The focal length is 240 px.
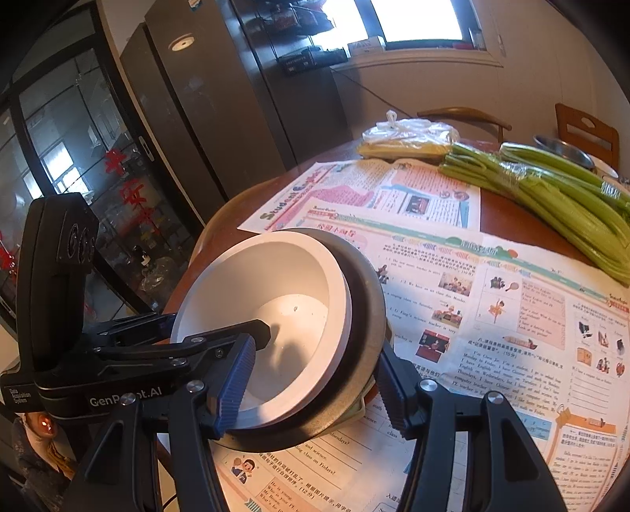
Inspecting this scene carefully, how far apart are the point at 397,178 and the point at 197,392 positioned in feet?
1.351

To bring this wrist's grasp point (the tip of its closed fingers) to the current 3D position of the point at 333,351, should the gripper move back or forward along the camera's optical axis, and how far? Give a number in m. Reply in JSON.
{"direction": "back", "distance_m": 0.037}

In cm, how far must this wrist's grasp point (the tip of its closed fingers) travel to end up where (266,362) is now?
4.0

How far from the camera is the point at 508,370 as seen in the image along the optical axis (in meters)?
0.138

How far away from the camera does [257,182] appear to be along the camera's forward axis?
993 mm

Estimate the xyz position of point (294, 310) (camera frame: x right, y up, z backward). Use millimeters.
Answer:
(-12, -23, -160)

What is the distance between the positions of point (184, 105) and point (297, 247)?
117.2cm

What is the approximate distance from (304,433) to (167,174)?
1692 millimetres

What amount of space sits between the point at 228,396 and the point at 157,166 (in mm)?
1700

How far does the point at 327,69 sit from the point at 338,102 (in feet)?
0.674

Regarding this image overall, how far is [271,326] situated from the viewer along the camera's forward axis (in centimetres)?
16.0

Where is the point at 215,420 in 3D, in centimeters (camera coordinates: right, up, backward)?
(-3.1, -4.7, -6.3)

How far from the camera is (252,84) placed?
0.626m

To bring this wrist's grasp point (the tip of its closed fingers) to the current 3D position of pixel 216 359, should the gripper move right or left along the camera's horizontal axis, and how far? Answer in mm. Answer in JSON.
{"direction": "left", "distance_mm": 51}

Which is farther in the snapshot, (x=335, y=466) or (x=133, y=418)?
(x=335, y=466)

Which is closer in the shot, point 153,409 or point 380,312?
point 153,409

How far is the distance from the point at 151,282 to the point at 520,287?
155.9 centimetres

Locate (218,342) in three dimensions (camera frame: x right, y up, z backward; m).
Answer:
(-0.050, -0.036, -0.119)

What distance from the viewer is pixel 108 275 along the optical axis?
1.115 m

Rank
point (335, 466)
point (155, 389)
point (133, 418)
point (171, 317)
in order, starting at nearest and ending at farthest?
point (133, 418), point (155, 389), point (335, 466), point (171, 317)

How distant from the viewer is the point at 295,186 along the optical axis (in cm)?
47.8

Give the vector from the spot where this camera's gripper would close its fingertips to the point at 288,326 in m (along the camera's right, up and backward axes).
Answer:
(-0.017, 0.004, -0.027)

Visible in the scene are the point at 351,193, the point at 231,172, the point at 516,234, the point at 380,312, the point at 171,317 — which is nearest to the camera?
the point at 380,312

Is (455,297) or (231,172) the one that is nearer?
(455,297)

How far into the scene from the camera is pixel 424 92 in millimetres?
859

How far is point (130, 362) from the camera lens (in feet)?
0.263

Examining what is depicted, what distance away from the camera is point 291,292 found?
16.4 centimetres
